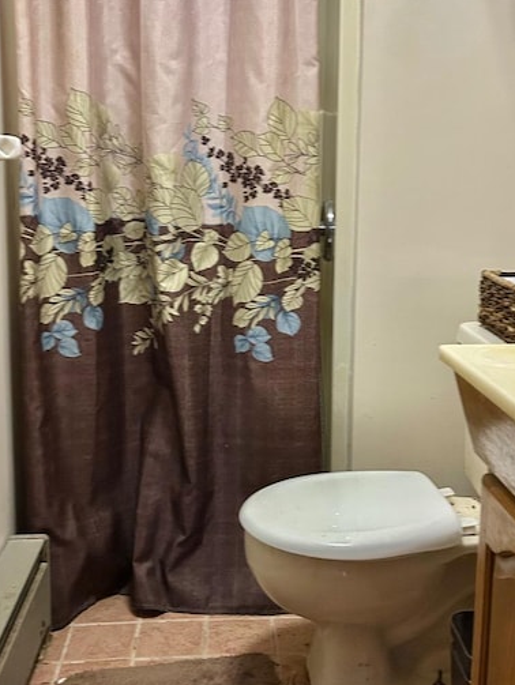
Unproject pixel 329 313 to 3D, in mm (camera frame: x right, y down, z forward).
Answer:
(187, -75, 2144)

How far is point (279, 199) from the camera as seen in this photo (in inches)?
77.1

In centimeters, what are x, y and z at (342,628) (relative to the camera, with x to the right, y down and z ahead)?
(17, 58, 167)

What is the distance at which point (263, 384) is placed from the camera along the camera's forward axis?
6.58 ft

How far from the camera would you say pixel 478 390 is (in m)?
1.07

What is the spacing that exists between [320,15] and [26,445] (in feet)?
4.28

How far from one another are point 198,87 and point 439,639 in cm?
133

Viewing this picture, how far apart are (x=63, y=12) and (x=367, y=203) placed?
81 cm

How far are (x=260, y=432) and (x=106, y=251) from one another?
57 centimetres

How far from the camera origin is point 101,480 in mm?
2063

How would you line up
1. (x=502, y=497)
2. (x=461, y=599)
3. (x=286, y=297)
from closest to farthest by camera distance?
(x=502, y=497)
(x=461, y=599)
(x=286, y=297)

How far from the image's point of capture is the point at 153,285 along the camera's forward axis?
201 cm

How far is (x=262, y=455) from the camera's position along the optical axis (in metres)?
2.04

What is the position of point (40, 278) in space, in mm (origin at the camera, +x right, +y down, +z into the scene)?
(-503, -149, 1931)

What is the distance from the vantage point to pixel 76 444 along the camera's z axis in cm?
201

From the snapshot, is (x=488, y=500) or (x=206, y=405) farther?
(x=206, y=405)

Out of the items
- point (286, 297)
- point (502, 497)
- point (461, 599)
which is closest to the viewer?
point (502, 497)

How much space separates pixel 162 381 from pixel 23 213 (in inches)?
20.3

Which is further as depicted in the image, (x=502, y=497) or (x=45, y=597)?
(x=45, y=597)

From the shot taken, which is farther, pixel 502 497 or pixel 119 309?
pixel 119 309

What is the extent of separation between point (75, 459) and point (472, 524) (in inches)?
37.2

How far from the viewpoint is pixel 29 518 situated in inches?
79.1

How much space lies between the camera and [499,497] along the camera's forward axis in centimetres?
112
